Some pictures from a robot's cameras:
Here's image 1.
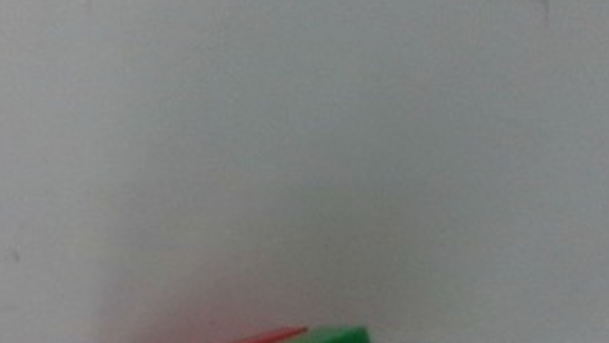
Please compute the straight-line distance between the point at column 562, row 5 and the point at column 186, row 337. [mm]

126 mm.

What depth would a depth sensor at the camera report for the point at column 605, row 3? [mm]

265 mm.

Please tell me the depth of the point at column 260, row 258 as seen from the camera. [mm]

248 mm.

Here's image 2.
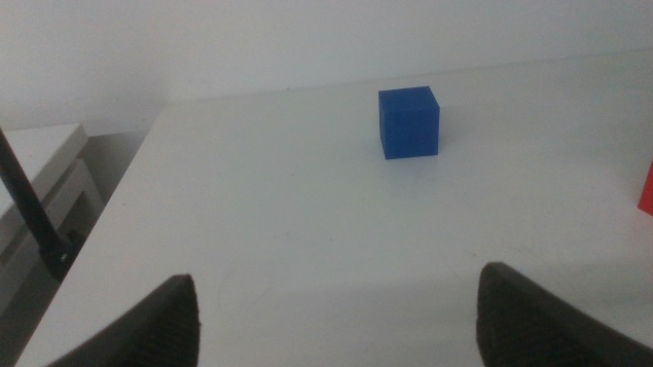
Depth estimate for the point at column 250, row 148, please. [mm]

503 mm.

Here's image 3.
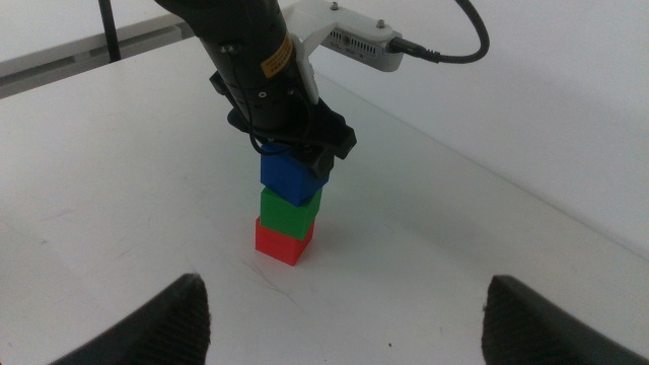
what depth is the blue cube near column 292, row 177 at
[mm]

423 mm.

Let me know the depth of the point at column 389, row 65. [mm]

376 mm.

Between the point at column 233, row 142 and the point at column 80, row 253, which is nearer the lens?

The point at column 80, row 253.

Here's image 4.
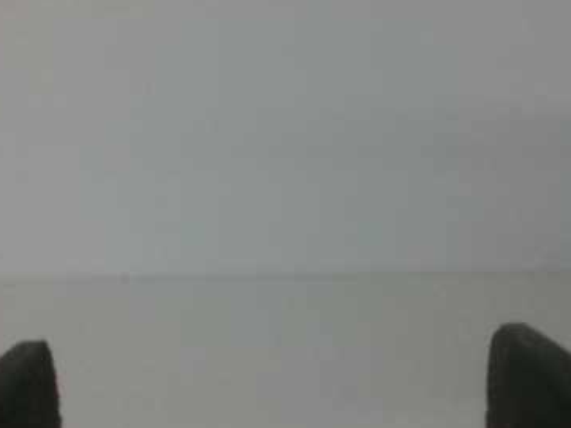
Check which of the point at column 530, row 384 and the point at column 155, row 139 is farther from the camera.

The point at column 155, row 139.

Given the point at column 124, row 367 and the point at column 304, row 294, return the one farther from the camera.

The point at column 304, row 294.

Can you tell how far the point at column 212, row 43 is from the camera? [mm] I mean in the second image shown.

594 mm.

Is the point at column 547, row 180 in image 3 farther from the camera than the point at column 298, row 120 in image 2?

Yep.

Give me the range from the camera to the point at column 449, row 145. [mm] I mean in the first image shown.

256 mm.

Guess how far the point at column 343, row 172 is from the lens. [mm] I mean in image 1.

253 mm.

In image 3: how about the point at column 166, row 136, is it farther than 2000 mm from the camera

Nope.

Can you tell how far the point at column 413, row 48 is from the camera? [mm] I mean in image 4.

596 mm.

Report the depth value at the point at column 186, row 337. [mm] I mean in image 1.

243 mm.

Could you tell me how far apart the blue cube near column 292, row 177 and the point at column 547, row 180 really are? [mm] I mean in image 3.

408 mm.

